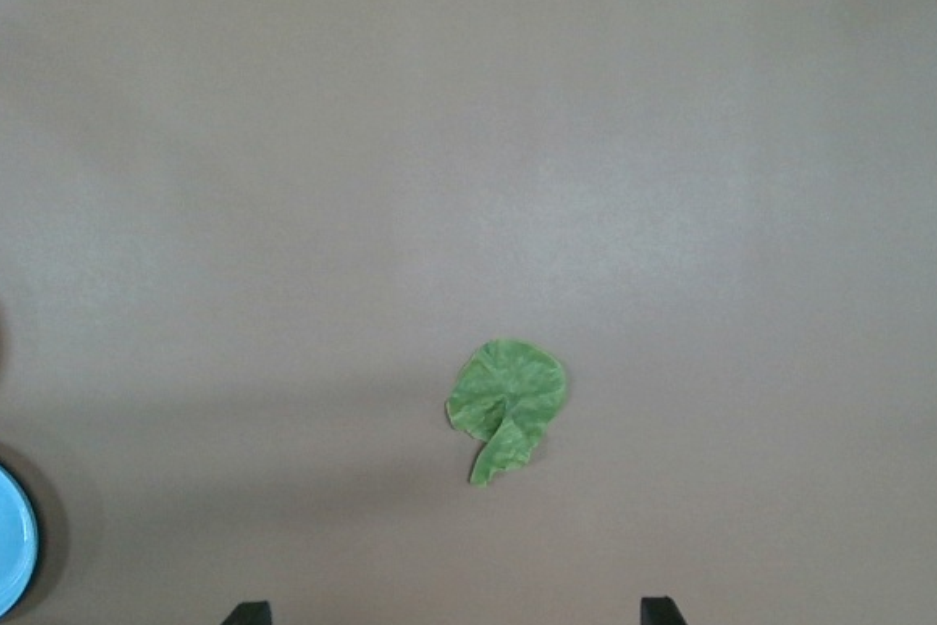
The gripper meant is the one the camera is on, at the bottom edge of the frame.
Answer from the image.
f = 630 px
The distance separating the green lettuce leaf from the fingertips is 44.3 centimeters.
